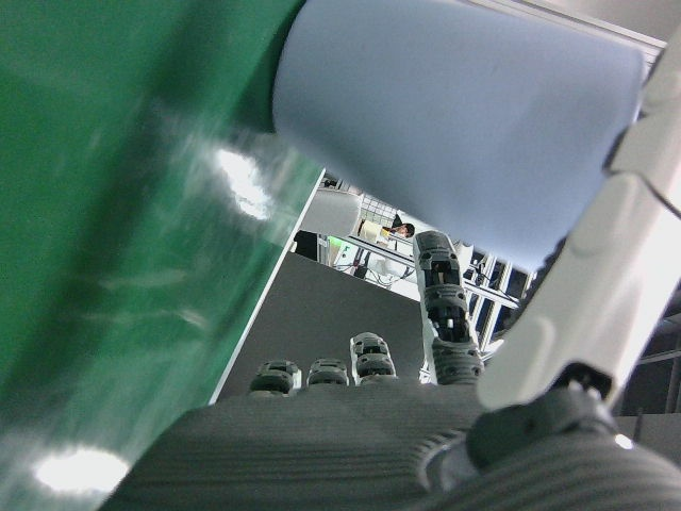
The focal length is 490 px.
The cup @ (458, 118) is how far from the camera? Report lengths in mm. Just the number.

115

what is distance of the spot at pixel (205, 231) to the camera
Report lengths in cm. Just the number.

13.6

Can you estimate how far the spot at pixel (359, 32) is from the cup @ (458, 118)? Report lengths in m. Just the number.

0.033

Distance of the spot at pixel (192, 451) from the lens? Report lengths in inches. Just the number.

3.1

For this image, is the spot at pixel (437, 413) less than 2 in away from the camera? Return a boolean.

False

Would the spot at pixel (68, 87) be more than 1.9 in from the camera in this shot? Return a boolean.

True

